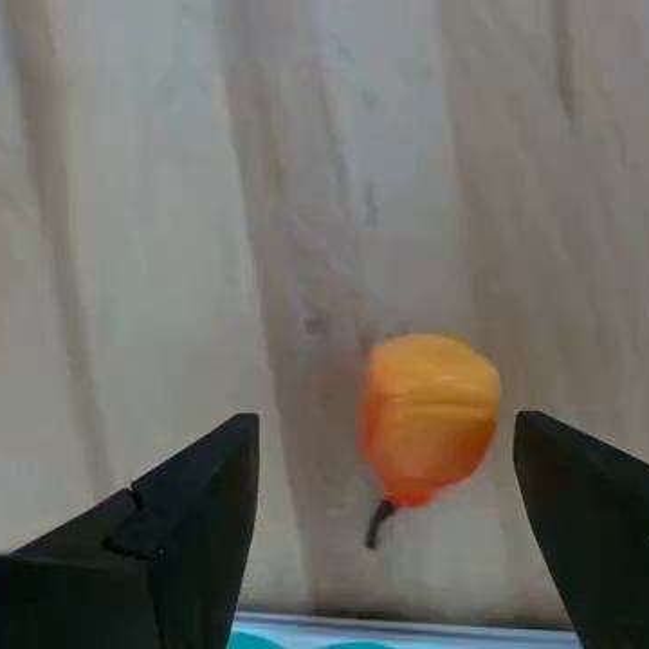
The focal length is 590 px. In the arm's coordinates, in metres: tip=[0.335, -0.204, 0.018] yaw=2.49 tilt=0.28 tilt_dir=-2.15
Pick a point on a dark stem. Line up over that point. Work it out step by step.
Dark stem: pixel (377, 521)
Going straight down, the gripper lands at: (384, 430)
Error right in the picture ≈ 0.000 m
Error up in the picture ≈ -0.026 m
Picture right, in the arm's axes = (cos(yaw), sin(yaw)) = (cos(2.49), sin(2.49)) = (-0.795, 0.606)
Picture up, in the arm's axes = (-sin(yaw), cos(yaw)) = (-0.606, -0.795)
Move = error right × picture right + error up × picture up = 0.000 × (-0.795, 0.606) + (-0.026) × (-0.606, -0.795) = (0.016, 0.021) m
Target = tip + move = (0.335, -0.204) + (0.016, 0.021) = (0.351, -0.183) m
Distance to move = √(0.016² + 0.021²) = 0.026 m
Already lined up (within 0.02 m)? 0.026 ≥ 0.02, so no
